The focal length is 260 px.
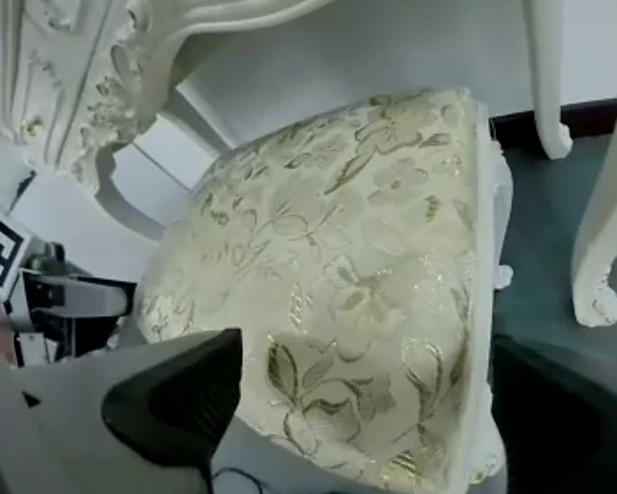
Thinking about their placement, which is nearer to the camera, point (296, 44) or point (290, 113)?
point (296, 44)

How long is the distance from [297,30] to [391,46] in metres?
0.212

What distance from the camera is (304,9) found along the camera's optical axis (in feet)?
0.301

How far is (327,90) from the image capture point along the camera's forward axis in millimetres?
595

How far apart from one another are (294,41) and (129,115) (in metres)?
0.438

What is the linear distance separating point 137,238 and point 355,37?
74.3cm

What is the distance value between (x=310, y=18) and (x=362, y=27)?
116mm

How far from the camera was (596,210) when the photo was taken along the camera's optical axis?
0.552 feet

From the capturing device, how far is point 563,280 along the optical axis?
36.2 centimetres

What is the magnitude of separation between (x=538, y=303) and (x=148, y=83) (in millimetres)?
650

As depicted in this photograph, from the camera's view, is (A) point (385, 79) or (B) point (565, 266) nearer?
(B) point (565, 266)

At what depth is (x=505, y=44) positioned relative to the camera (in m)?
0.338

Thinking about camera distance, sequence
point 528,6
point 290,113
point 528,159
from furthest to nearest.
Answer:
1. point 290,113
2. point 528,159
3. point 528,6

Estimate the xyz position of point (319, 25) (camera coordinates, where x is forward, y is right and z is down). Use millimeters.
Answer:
(452, 2, -466)

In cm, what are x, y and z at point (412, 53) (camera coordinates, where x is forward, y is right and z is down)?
(44.0, 20.6, -40.8)

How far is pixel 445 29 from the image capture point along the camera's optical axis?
0.365 m

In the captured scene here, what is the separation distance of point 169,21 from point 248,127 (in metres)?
0.725

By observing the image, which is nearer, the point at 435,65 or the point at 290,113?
the point at 435,65

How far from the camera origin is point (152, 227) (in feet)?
2.371

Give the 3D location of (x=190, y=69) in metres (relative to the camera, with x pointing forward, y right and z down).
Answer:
(0.622, -0.343, -0.464)

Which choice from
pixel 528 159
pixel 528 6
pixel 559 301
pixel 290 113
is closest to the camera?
pixel 528 6

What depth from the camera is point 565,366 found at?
5.9 centimetres

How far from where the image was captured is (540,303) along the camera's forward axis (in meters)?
0.380
